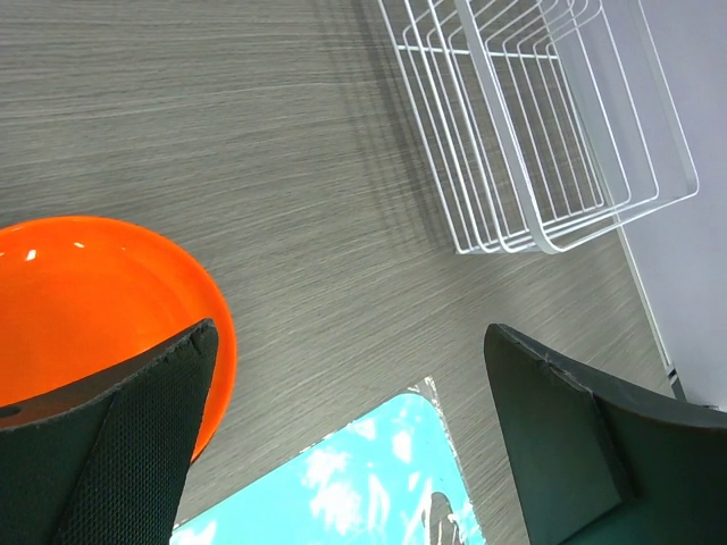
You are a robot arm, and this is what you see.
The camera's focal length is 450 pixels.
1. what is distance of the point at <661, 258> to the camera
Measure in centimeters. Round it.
It's roughly 66 cm from the lens.
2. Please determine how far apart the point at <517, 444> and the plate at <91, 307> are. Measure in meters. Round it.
Around 0.23 m.
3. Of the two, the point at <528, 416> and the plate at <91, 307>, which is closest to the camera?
the point at <528, 416>
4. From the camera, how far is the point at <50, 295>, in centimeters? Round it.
Roughly 23 cm.
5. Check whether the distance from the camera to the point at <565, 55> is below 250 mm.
No.
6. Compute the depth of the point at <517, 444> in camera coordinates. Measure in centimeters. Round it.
Around 12 cm.
